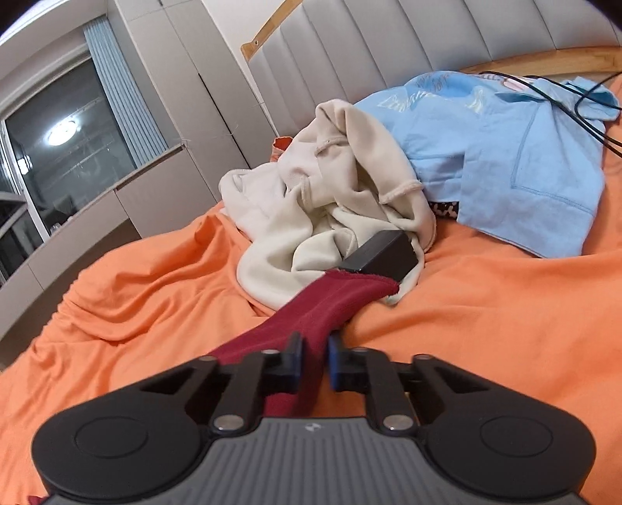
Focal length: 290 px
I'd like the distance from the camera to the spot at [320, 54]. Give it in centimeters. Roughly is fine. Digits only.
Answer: 79
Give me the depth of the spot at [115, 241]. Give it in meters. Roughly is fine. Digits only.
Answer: 1.36
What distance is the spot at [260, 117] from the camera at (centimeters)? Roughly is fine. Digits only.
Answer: 160
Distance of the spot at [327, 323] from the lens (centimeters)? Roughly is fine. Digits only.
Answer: 13
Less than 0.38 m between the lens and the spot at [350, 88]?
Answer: no
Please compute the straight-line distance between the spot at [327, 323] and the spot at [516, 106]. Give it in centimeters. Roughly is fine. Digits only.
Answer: 26
